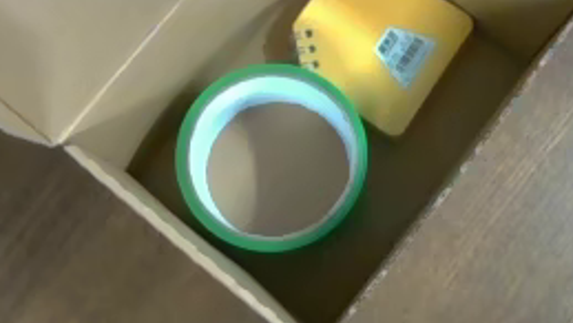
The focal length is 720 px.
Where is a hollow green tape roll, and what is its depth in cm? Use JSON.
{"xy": [266, 82], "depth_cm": 33.9}
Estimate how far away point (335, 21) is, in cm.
38.2
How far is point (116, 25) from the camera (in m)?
0.294
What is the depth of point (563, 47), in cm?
39.5
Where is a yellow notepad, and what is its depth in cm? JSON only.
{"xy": [379, 32], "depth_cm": 38.1}
